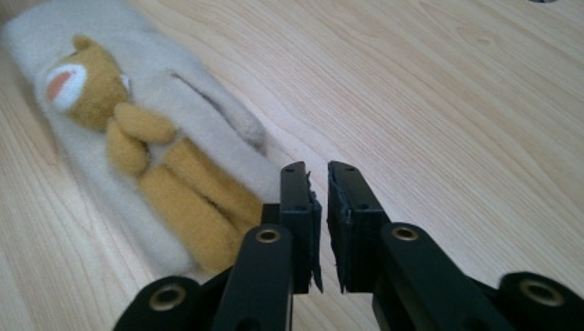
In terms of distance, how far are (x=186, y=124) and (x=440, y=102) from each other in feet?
0.551

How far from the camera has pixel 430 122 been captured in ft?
0.657

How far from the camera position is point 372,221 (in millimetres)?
73

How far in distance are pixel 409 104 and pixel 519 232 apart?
0.331 ft

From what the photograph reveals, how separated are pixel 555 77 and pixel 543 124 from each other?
0.161 feet

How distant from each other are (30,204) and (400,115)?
228 millimetres

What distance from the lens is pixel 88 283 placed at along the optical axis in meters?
0.148

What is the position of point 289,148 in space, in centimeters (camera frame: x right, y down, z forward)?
(-0.1, -1.1, 18.7)

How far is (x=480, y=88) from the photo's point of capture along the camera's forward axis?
215 millimetres

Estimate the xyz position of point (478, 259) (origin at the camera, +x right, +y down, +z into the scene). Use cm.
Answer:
(10.2, 5.1, 16.2)

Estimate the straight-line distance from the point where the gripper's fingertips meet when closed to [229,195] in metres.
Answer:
0.054

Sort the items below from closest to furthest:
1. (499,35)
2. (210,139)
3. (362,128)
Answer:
(210,139) < (362,128) < (499,35)

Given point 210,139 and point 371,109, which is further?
point 371,109

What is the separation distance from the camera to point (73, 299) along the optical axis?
14.4cm

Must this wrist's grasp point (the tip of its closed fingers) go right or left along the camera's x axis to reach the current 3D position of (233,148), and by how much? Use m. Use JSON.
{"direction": "left", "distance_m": 0.038}

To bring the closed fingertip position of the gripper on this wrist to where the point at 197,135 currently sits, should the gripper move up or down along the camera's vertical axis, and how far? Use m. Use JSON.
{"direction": "up", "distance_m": 0.021}

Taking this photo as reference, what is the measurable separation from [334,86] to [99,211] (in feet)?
0.541

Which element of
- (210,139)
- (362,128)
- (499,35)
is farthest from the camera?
(499,35)

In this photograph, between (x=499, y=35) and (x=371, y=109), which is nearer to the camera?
(x=371, y=109)

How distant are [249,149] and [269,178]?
22 mm

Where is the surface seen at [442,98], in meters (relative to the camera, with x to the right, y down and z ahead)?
(0.106, -0.047, 0.209)

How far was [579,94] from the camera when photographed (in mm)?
216

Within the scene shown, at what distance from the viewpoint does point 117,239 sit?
6.21 inches

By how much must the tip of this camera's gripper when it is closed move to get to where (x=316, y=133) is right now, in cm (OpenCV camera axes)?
(0.7, -2.7, 8.0)

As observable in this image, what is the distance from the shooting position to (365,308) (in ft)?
0.488

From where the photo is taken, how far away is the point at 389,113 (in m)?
0.202
